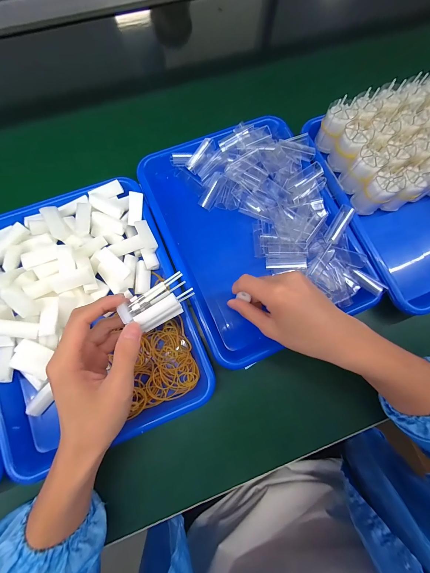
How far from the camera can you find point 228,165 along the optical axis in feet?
1.171

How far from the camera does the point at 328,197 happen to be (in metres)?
0.346

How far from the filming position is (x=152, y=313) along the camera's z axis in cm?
23.6

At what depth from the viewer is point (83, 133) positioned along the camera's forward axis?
109.5 cm

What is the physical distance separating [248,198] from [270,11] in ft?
4.207

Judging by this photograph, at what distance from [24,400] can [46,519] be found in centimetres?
13.8

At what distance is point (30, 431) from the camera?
28.8cm

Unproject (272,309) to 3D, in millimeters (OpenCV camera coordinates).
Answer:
(59, 23, 244)

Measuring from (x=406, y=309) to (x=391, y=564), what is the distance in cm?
25.8

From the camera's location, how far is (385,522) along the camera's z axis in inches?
9.86

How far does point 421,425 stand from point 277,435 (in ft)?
0.531

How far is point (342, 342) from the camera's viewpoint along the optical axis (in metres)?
0.241

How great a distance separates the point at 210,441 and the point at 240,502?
0.586 feet

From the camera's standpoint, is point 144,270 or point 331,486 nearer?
point 144,270

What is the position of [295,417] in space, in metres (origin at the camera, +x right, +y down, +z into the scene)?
(0.109, 0.179, 0.325)

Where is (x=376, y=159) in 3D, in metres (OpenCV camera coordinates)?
(0.217, -0.171, 0.320)

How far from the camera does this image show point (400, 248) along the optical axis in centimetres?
36.9

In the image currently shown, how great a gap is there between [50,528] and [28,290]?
23.2 cm

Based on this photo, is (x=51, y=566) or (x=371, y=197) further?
(x=371, y=197)

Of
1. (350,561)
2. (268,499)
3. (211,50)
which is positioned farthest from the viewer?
(211,50)

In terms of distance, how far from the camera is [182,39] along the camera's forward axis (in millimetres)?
1318

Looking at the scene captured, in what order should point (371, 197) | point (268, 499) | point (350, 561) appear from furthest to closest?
point (268, 499) → point (371, 197) → point (350, 561)
